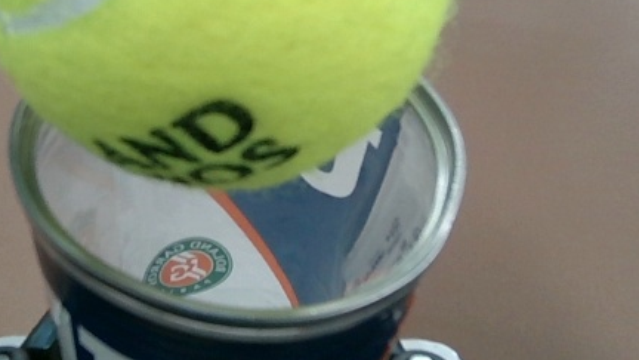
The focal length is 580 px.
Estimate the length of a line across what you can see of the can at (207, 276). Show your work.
Physical span ≈ 6.0 cm
Endpoints: (49, 285), (427, 265)
Span in the image = sqrt((427 - 49)^2 + (285 - 265)^2) = 379 px
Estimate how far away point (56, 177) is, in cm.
11.4
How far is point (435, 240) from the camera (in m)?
0.094
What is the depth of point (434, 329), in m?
0.297
